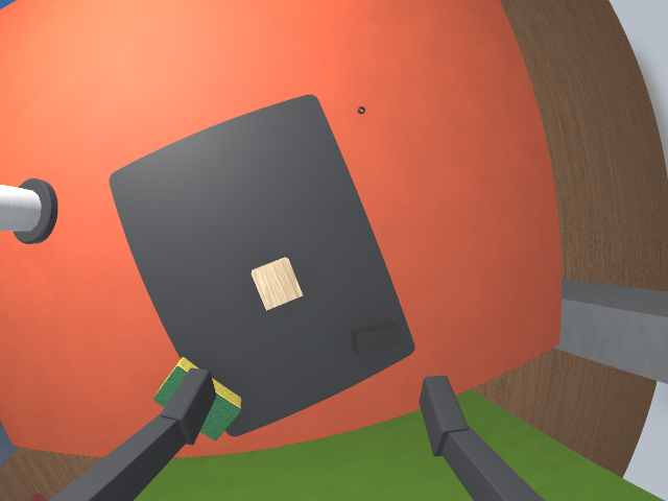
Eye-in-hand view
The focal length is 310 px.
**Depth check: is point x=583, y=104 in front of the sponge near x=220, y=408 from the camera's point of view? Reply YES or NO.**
NO

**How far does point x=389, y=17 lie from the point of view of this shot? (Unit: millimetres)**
It's about 404 millimetres away.

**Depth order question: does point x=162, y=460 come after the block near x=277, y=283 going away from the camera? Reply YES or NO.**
NO

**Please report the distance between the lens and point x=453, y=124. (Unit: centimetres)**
Approximately 43.3 centimetres.

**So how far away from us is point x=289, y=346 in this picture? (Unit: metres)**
The depth is 0.379 metres.

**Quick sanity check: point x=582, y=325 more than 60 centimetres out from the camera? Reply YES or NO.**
YES

